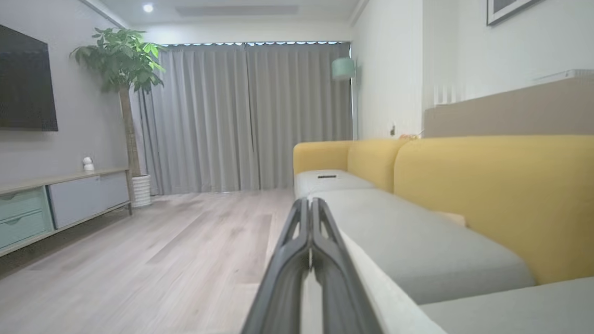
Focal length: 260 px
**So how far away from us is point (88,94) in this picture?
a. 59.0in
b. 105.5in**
b

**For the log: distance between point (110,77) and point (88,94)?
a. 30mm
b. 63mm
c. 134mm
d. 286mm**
d

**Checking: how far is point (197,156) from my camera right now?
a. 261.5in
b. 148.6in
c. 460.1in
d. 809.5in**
b

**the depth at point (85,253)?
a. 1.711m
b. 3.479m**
a

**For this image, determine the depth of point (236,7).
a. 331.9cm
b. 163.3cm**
a

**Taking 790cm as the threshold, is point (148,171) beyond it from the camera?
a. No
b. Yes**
a

